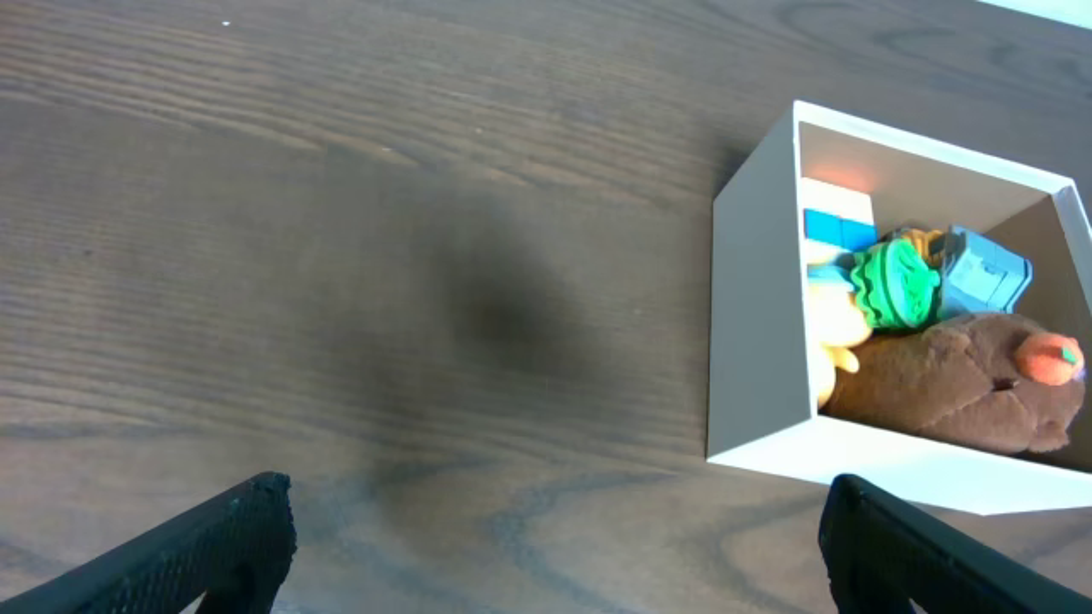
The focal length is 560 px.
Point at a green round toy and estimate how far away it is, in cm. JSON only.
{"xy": [896, 282], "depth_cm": 30.5}
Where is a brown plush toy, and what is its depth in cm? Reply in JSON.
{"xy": [973, 384], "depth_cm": 25.9}
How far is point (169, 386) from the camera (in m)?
0.277
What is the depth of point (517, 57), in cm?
41.9
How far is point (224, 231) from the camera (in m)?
0.317
